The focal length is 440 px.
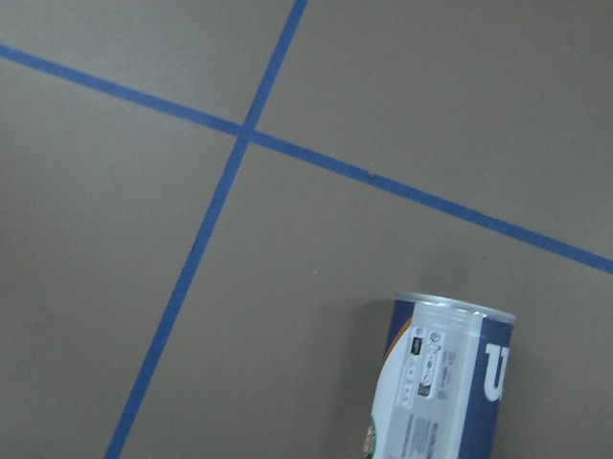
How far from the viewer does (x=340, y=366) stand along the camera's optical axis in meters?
0.319

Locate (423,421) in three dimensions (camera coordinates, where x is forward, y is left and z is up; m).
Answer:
(0.263, -0.069, -0.113)

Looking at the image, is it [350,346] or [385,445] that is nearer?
[385,445]

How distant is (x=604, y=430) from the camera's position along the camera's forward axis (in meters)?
0.314

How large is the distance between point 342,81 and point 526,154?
15.4 centimetres

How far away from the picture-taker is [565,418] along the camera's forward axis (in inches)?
12.39

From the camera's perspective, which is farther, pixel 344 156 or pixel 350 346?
pixel 344 156

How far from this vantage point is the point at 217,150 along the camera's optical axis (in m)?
0.343

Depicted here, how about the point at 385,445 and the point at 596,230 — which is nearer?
the point at 385,445

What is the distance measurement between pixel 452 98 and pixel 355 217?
125mm

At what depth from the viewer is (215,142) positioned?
13.55 inches

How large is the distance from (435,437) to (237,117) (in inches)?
10.33

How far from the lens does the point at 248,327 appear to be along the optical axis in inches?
12.70

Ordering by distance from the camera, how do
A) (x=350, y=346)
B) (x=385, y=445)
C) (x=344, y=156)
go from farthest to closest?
1. (x=344, y=156)
2. (x=350, y=346)
3. (x=385, y=445)

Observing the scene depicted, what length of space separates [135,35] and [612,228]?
0.402m

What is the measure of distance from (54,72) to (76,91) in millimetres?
25

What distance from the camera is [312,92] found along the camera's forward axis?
351mm

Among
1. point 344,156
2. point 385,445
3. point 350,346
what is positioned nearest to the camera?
point 385,445

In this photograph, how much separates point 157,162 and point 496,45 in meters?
0.286

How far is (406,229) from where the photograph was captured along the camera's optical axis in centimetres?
33.4

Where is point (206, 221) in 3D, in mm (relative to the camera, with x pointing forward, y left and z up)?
(335, 75, 8)

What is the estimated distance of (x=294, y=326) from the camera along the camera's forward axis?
323mm

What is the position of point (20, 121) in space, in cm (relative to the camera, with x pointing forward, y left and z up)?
(34.5, 22.3, 8.5)
